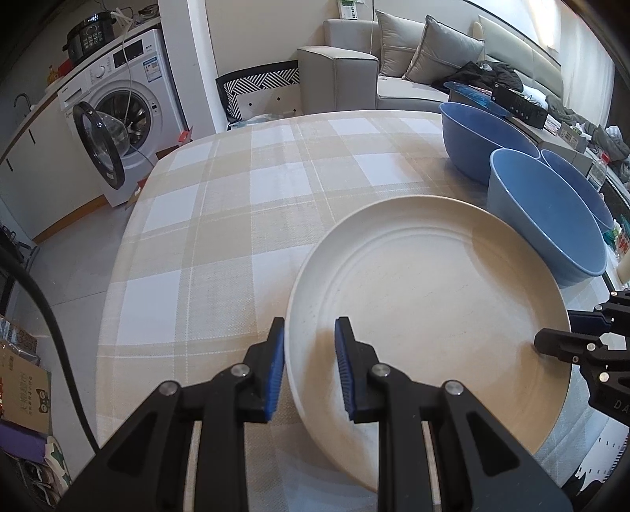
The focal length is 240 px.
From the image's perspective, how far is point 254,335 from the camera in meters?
0.177

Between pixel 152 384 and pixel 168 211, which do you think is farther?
pixel 168 211

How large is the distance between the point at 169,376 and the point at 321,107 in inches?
46.75

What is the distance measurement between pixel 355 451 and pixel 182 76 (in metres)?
1.246

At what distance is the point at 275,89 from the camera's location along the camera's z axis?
4.251 ft

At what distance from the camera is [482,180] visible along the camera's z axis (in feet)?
0.855

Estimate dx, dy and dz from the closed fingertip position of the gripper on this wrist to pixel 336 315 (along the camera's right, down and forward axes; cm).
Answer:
(1.5, -0.2, 1.5)

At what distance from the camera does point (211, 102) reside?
92.5 centimetres

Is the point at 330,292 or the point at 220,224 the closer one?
the point at 330,292

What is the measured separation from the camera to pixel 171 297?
0.652 feet

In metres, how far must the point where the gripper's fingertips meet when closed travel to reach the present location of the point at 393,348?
0.052

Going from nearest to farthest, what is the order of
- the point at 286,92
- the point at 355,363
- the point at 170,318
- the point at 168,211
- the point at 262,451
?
the point at 355,363 < the point at 262,451 < the point at 170,318 < the point at 168,211 < the point at 286,92

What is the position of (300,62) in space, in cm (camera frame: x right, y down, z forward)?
(-7.6, -121.9, 110.9)

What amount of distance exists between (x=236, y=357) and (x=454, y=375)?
153mm

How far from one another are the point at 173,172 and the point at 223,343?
0.316 metres

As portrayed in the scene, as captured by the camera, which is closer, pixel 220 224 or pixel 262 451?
pixel 262 451

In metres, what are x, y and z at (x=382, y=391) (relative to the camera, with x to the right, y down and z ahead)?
(0.023, 0.042, 0.068)

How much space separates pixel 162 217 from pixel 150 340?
16.9 cm

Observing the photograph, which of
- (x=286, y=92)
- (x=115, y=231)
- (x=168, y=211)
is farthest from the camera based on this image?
(x=286, y=92)

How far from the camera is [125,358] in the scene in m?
0.159

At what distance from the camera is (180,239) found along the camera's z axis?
0.796 feet

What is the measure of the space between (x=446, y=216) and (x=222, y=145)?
0.374 metres

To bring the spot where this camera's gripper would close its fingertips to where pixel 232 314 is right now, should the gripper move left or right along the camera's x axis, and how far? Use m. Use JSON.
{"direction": "left", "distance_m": 0.066}

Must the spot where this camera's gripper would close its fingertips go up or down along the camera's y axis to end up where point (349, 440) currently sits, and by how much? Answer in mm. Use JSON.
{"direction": "down", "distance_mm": 56}

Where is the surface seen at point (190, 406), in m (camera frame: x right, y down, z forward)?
(-0.040, 0.047, 0.061)

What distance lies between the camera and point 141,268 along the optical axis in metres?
0.221

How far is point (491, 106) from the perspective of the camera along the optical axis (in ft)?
1.539
